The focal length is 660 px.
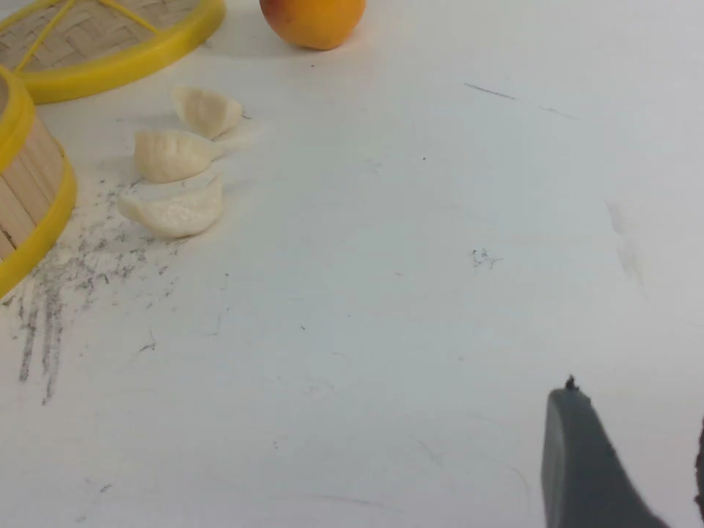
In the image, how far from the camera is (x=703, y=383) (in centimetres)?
24.6

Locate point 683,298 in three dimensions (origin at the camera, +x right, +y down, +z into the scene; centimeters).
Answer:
(13.9, 1.4, 27.5)

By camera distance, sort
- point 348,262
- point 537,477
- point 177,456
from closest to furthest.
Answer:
point 537,477 → point 177,456 → point 348,262

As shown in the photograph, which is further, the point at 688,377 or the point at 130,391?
the point at 130,391

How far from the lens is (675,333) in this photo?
26.4cm

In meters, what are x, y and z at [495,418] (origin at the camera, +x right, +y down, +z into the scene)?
(0.055, 0.060, 0.254)

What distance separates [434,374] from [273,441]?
71 millimetres

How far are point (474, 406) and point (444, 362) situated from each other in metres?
0.025

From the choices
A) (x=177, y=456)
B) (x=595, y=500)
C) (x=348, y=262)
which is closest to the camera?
(x=595, y=500)

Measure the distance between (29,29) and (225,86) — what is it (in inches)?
7.66

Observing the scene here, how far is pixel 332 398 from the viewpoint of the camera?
0.278 metres

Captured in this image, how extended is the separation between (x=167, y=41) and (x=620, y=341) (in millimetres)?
418

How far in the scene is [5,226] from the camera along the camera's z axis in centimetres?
36.8

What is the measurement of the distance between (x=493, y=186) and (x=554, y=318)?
9.6 cm

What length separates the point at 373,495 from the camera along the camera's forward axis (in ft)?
0.797

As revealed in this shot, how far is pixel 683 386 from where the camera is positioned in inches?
9.71

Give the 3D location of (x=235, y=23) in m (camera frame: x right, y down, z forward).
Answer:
(-0.098, -0.204, 0.573)

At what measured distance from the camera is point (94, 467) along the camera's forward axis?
27.9 cm

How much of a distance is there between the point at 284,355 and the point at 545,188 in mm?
159

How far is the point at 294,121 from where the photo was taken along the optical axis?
442 mm

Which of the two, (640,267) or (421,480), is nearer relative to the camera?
(421,480)

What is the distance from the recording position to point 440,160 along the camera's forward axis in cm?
37.8

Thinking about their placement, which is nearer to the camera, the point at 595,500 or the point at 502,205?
the point at 595,500
